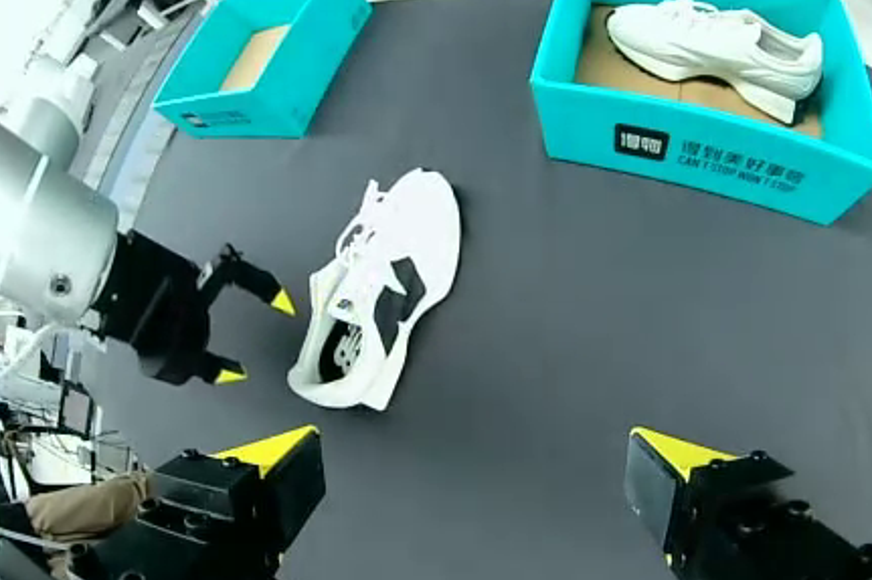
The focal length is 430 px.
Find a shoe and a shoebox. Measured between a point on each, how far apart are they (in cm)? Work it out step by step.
Shoe: at (393, 269), depth ≈ 44.8 cm
Shoebox: at (609, 116), depth ≈ 37.7 cm
Difference across the image ≈ 26.3 cm
Depth difference = 44.8 - 37.7 = 7.1 cm
Straight-line distance = √(difference across the image² + depth difference²) = √(26.3² + 7.1²) = 27.2 cm
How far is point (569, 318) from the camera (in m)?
0.44
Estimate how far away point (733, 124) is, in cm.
31.2
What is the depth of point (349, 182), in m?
0.57
